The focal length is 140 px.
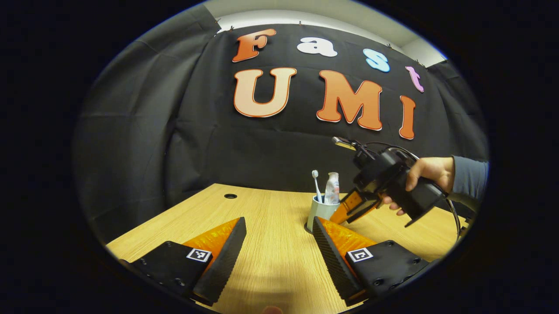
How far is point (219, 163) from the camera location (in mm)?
647

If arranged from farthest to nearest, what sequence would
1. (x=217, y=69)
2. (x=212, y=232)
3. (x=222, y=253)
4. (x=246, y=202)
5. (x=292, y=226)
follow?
(x=217, y=69) → (x=246, y=202) → (x=292, y=226) → (x=212, y=232) → (x=222, y=253)

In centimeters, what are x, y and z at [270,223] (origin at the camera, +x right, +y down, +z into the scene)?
(-2.3, 18.8, 33.2)

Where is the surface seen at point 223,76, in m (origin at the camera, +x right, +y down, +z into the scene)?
(-0.305, -0.517, 0.583)

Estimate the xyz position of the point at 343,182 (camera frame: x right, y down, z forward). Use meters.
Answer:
(0.328, 0.128, 0.654)

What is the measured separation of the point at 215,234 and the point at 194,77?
77.7cm

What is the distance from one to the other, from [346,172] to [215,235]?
0.674m

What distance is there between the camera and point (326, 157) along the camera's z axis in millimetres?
633

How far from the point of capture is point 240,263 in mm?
168

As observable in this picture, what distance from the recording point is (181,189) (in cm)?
54.8

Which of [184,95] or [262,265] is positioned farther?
[184,95]

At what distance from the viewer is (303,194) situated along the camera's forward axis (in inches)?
24.20

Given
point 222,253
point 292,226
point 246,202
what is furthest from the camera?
point 246,202

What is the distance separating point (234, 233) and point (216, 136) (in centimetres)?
62.8

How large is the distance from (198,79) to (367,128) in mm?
919

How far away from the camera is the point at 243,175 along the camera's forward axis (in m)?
0.655

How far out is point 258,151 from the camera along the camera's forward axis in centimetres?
63.5

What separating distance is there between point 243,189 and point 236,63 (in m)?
0.765

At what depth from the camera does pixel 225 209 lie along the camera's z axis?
0.379m

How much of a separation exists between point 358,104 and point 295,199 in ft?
2.010

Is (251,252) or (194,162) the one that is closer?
(251,252)

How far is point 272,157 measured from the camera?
0.638 meters

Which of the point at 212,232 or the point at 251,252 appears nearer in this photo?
the point at 212,232
